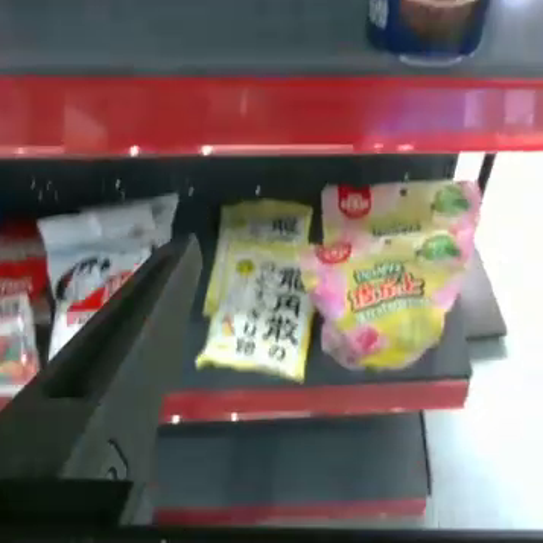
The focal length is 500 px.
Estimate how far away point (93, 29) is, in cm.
27.6
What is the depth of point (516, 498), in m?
1.118
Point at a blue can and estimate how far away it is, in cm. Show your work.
Pixel: (425, 28)
Edge pixels: (368, 29), (482, 29)
Apparent span = 482 - 368 = 114 px
True span ≈ 5.8 cm
Distance = focal length × true span / apparent span = 500 × 5.8 / 114 = 25.4 cm
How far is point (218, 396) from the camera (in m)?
0.608
